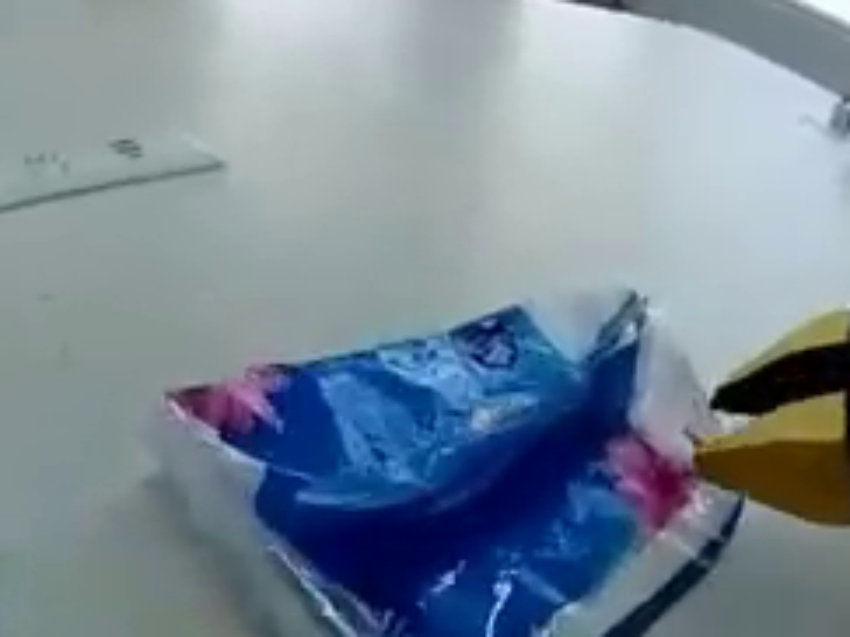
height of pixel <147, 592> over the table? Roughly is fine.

Measured up from the table, pixel <147, 592> is at 0 mm.

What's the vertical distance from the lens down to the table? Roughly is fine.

The lens's height over the table is 137 mm.

